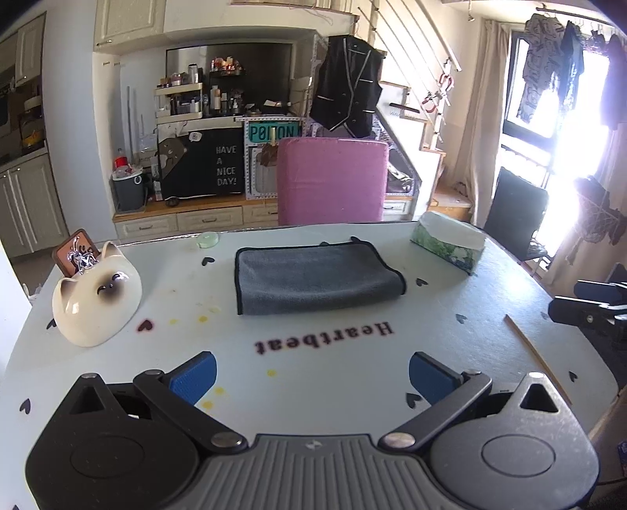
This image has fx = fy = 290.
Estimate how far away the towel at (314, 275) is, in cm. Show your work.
Actual span ≈ 29.4 cm
Edges: (234, 284), (393, 268)
Span in the image = √((393 − 234)² + (284 − 268)²) = 160 px
Distance from the camera = focal length × actual span / span in the image = 290 × 29.4 / 160 = 53.3 cm
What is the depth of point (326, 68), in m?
1.451
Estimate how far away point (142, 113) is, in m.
1.696
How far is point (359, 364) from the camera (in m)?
0.404
